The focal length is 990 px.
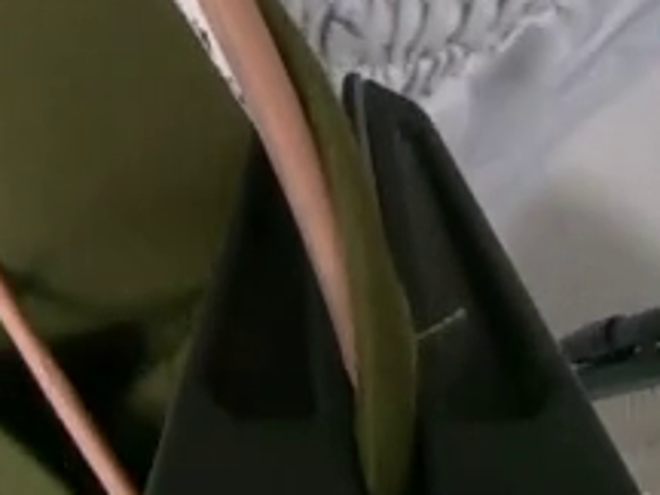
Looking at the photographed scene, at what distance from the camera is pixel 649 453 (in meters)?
0.76

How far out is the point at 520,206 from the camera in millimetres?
1300

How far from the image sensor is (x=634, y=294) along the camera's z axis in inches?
51.82

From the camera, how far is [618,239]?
1.34 metres

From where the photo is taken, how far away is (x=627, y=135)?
1.39 metres

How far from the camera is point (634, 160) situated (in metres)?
1.38

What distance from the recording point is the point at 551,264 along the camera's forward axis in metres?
1.29
